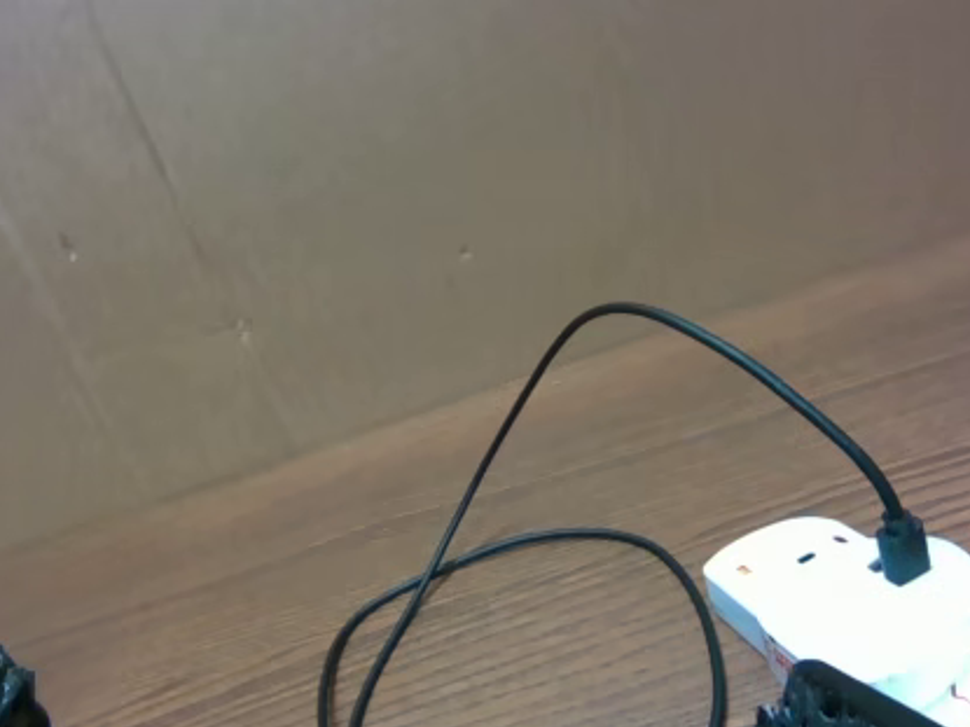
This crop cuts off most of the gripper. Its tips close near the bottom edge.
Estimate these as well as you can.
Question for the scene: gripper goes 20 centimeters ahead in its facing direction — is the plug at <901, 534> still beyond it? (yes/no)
No.

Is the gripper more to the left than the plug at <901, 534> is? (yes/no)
Yes.

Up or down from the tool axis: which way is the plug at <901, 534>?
Down.

